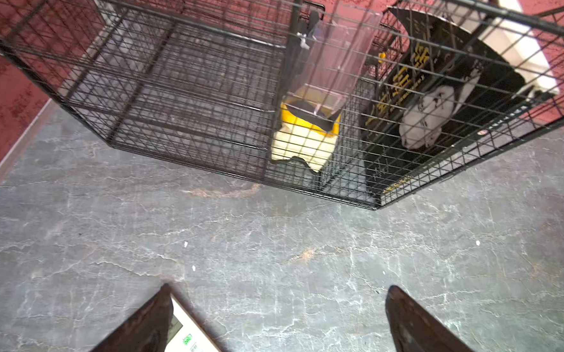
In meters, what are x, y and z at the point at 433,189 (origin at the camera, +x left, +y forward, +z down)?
(-0.250, 0.359, 0.021)

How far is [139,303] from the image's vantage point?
0.24m

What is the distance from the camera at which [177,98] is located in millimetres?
341

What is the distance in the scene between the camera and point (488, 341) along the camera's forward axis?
28.3 centimetres

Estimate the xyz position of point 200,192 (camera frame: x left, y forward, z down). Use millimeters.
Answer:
(112, 294, 21)

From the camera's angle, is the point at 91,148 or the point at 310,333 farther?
the point at 91,148

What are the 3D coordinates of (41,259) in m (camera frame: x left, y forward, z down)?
(0.270, 0.236, 0.088)

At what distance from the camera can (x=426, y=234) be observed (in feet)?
1.07

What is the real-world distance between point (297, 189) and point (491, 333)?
0.31 metres

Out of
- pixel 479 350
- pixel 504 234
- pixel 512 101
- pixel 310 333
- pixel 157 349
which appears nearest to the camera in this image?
pixel 157 349

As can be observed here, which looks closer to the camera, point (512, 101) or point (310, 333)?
point (512, 101)

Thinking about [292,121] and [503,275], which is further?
[503,275]

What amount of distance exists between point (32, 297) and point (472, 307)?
53.2cm

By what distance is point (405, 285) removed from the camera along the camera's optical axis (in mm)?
293

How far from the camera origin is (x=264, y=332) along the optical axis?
0.25m

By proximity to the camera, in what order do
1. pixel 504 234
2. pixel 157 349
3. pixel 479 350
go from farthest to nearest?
pixel 504 234 → pixel 479 350 → pixel 157 349

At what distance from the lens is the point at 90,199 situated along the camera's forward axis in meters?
0.27

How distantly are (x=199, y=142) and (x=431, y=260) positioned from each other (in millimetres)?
375

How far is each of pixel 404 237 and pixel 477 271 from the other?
11.5 centimetres

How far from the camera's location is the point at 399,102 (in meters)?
0.28

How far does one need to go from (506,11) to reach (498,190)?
413 mm

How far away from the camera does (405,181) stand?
26.6cm

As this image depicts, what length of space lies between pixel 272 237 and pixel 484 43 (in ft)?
0.87
